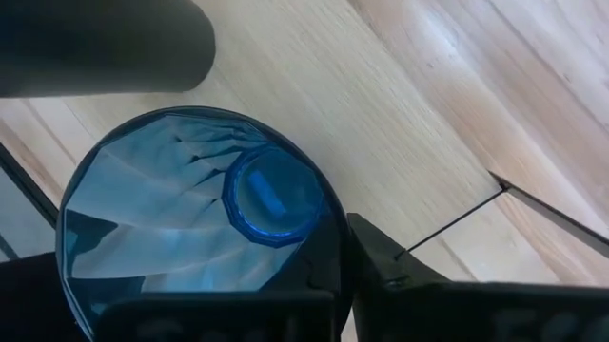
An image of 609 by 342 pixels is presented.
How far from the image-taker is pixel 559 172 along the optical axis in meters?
0.203

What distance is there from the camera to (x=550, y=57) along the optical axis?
19.2cm

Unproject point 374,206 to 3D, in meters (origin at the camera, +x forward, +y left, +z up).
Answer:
(0.196, -0.044, -0.022)

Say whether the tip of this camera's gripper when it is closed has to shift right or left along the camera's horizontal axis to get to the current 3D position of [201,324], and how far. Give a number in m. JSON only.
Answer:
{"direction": "left", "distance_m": 0.023}

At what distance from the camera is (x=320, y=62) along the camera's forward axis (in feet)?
0.606

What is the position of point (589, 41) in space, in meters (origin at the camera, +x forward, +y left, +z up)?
(0.186, -0.172, 0.080)

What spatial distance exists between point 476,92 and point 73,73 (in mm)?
222

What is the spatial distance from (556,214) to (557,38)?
11.4 centimetres

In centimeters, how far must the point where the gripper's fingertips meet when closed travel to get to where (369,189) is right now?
9.0

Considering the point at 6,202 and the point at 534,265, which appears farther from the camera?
the point at 6,202

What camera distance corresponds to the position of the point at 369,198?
0.640 ft

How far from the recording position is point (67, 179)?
30.6 cm

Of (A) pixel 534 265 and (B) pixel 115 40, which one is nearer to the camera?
(B) pixel 115 40

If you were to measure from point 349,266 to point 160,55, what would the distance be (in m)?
0.136

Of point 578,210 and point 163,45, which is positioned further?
point 578,210

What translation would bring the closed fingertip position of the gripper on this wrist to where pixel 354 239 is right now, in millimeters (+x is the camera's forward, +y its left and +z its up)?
(-25, -3, 0)

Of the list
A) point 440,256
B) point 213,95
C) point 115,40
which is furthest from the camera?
point 440,256

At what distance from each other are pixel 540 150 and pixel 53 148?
418 millimetres

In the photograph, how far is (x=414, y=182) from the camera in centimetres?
18.7

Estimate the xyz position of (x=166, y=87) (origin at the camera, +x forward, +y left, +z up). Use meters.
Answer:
(0.180, 0.081, 0.050)

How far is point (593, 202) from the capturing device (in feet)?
0.663

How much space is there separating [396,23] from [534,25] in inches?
3.29

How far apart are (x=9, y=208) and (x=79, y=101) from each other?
0.205 meters

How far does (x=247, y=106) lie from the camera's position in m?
0.201

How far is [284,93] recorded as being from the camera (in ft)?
0.634

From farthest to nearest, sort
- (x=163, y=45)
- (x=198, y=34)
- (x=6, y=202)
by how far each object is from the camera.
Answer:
(x=6, y=202)
(x=198, y=34)
(x=163, y=45)

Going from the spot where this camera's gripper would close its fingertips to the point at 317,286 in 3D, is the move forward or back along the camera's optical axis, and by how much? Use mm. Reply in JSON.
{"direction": "back", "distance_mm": 50}
